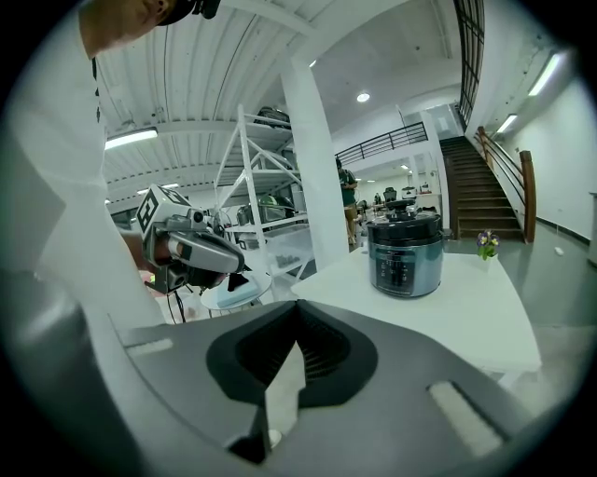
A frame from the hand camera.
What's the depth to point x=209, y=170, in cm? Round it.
About 353 centimeters from the camera.

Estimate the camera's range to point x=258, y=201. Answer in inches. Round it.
About 44 inches.

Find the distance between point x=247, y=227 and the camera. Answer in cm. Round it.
125 centimeters.

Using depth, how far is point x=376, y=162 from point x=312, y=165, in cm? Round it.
Around 613 centimeters, point to point.

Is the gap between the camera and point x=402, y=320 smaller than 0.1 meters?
No

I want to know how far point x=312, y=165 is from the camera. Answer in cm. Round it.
Somewhere near 105 centimeters.

